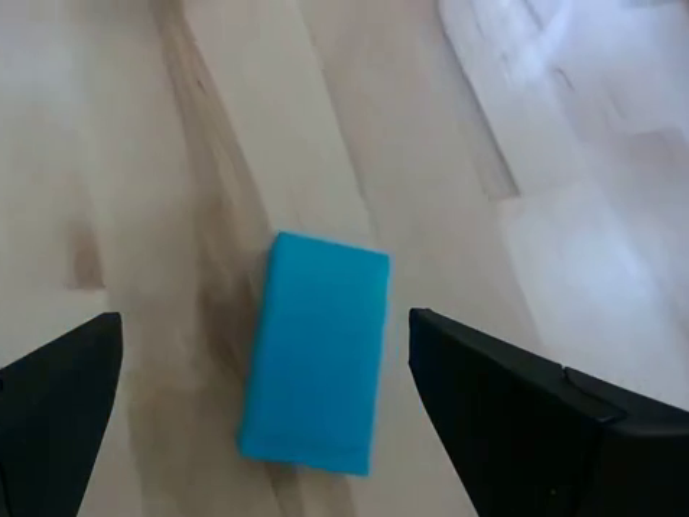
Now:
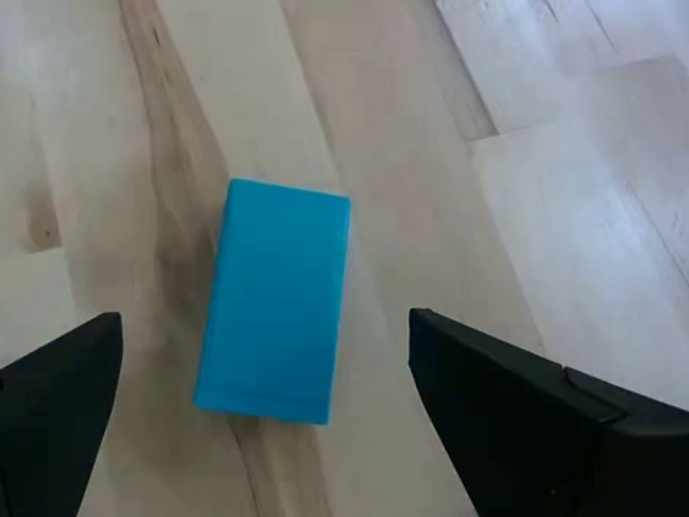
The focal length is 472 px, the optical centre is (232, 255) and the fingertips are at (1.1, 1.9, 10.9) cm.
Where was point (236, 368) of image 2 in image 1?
[282, 418]
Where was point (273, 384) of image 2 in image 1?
[317, 436]
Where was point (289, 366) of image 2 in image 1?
[332, 417]
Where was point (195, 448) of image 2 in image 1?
[233, 495]
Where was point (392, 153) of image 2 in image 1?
[423, 210]
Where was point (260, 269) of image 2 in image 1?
[305, 320]
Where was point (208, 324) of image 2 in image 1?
[255, 371]
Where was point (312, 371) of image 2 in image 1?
[355, 424]
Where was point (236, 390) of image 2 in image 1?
[279, 438]
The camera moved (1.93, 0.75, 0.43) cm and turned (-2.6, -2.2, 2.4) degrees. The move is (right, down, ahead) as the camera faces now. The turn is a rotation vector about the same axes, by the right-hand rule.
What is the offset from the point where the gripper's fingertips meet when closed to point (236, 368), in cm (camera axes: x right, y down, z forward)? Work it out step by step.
Same point in image 1: (282, 418)
Lens distortion: small
Without the rotation = (282, 418) rotated by (2.6, 2.2, -2.4) degrees = (306, 393)
Shift in x = 306 − 236 = 70 px
Pixels from centre = 306 − 232 = 74 px
Depth = (focal length × move right − pixels from centre × move ahead) ÷ shift = (472 × 1.93 − 74 × 0.43) ÷ 70 = (910.96 − 31.82) ÷ 70 = 879.14 ÷ 70 = 12.6 cm
Right of the camera = (x − centre x) × depth ÷ focal length = (236 − 232) × 12.6 ÷ 472 = 0.1 cm
Down from the camera = (y − centre y) × depth ÷ focal length = (368 − 255) × 12.6 ÷ 472 = 3.0 cm
From the fingertips = (right, down, depth) − fingertips = (0.1, 3.0, 12.6) − (1.1, 1.9, 10.9) = (-1.0, 1.1, 1.7) cm
Between the fingers? maybe
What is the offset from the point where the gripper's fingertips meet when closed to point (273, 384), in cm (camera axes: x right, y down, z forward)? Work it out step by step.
Same point in image 1: (317, 436)
Lens distortion: small
Without the rotation = (317, 436) rotated by (2.6, 2.2, -2.4) degrees = (341, 409)
Shift in x = 341 − 273 = 68 px
Pixels from centre = 341 − 232 = 109 px
Depth = (focal length × move right − pixels from centre × move ahead) ÷ shift = (472 × 1.93 − 109 × 0.43) ÷ 68 = (910.96 − 46.87) ÷ 68 = 864.09 ÷ 68 = 12.7 cm
Right of the camera = (x − centre x) × depth ÷ focal length = (273 − 232) × 12.7 ÷ 472 = 1.1 cm
Down from the camera = (y − centre y) × depth ÷ focal length = (384 − 255) × 12.7 ÷ 472 = 3.5 cm
From the fingertips = (right, down, depth) − fingertips = (1.1, 3.5, 12.7) − (1.1, 1.9, 10.9) = (0.0, 1.6, 1.8) cm
Between the fingers? no
